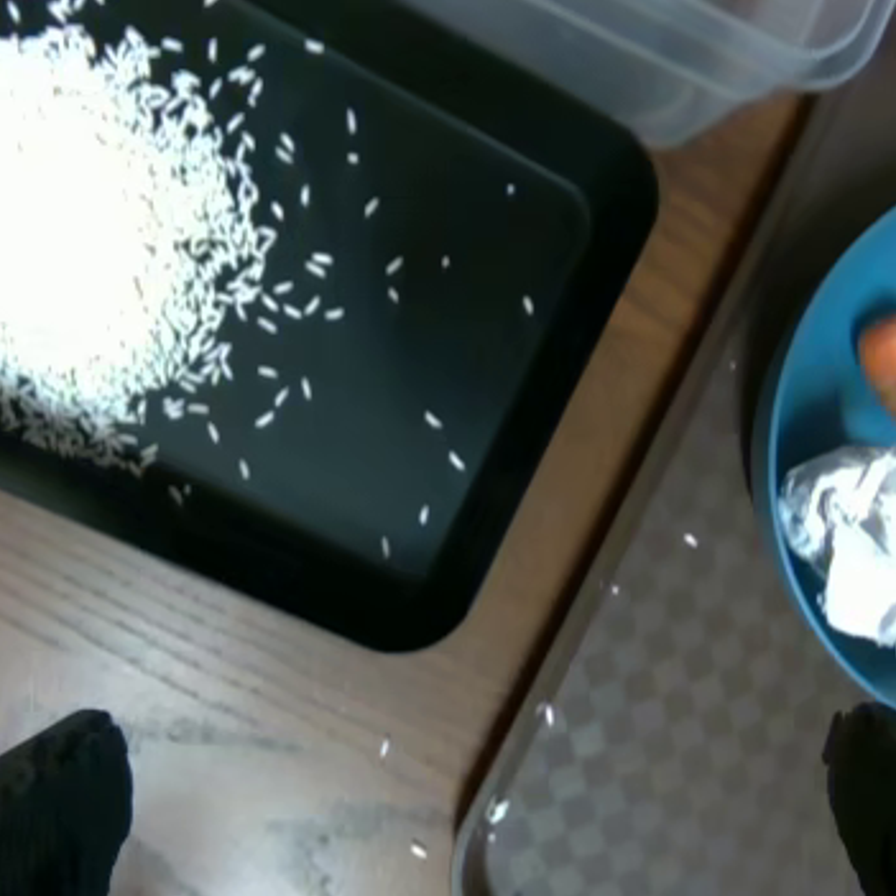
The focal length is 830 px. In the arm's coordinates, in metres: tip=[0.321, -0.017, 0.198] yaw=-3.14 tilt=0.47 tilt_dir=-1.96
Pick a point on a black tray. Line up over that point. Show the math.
Black tray: at (470, 134)
Going straight down, the gripper lands at: (361, 535)
Gap right in the picture ≈ 0.036 m
Gap up in the picture ≈ 0.144 m
Picture right, in the arm's axes = (cos(yaw), sin(yaw)) = (cos(-3.14), sin(-3.14)) = (-1.000, -0.002)
Picture up, in the arm's axes = (-sin(yaw), cos(yaw)) = (0.002, -1.000)
Move = gap right × picture right + gap up × picture up = 0.036 × (-1.000, -0.002) + 0.144 × (0.002, -1.000) = (-0.036, -0.144) m
New position = tip + move = (0.321, -0.017) + (-0.036, -0.144) = (0.285, -0.161) m
Distance to move = √((-0.036)² + (-0.144)²) = 0.148 m
Lined up before moving (within 0.02 m)? 0.148 ≥ 0.02, so no
